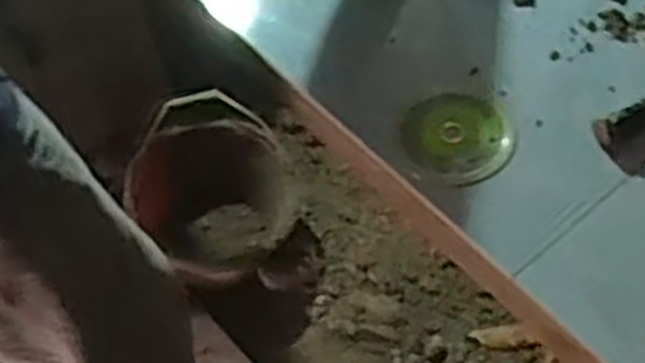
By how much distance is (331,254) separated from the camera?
66.12 inches

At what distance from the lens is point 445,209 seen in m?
0.748

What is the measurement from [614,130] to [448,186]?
0.144 m

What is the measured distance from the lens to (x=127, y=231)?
101.0 centimetres

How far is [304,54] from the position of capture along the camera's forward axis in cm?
86.7

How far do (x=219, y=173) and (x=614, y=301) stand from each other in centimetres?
114.4

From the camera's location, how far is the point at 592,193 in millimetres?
732

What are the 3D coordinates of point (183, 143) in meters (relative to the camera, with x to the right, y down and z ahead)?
(-0.243, -0.070, 1.730)

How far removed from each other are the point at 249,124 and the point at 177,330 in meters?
0.629

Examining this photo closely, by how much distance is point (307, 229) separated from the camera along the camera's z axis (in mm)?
1698

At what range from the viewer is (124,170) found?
63.40 inches

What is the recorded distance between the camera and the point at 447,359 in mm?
1571

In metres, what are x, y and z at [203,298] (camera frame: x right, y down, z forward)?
(-0.194, 0.196, 1.636)

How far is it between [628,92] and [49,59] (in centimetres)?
94.1

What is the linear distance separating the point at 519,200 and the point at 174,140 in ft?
3.507

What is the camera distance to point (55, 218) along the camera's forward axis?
89.9cm

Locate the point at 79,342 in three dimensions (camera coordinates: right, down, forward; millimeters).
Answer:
(-231, 154, 963)
